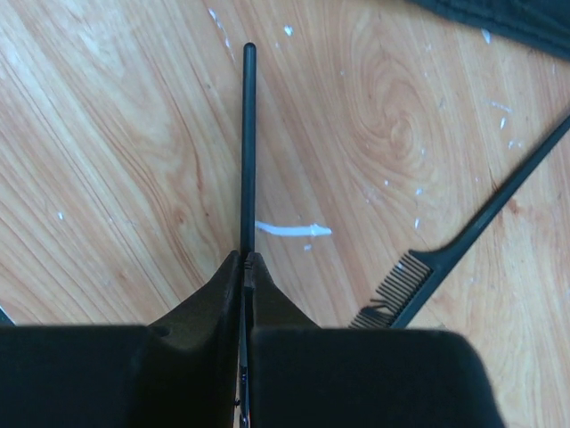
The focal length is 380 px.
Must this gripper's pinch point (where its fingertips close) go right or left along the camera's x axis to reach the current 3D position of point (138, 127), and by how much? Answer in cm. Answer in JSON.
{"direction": "left", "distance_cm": 3.5}

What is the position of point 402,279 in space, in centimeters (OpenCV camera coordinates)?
(5.3, 3.0, 17.7)

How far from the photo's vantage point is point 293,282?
6.43 inches

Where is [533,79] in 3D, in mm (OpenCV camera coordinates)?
(103, -56, 164)

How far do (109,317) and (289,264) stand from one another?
7.4 cm

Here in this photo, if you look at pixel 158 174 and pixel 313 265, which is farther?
pixel 313 265

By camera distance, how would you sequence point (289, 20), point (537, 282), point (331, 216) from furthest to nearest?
point (537, 282)
point (331, 216)
point (289, 20)

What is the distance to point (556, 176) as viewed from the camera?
0.599 ft

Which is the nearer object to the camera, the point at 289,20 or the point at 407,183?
the point at 289,20

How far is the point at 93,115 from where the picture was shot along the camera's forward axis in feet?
0.405

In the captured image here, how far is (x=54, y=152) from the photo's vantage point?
124mm

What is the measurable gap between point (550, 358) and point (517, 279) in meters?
0.063

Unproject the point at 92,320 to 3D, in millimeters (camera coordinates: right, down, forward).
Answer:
(-74, 41, 143)

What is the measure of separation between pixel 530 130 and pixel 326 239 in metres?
0.101

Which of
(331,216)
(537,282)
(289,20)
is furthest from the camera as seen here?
(537,282)

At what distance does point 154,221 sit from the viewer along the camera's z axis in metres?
0.140

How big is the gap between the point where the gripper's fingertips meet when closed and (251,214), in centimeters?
1.9

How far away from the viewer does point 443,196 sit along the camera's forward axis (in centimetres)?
17.0

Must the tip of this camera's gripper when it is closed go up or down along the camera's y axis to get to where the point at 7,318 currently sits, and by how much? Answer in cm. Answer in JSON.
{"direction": "down", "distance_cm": 2.2}

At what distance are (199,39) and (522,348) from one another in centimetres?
22.2

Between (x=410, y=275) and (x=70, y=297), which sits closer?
(x=70, y=297)

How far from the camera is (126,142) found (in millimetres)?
129

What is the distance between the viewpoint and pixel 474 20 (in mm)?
145

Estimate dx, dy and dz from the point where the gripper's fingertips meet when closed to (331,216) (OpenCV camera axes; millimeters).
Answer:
(34, -18, 10)

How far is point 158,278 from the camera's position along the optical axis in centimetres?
14.7

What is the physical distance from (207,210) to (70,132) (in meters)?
0.054

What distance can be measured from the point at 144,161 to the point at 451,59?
0.402 ft
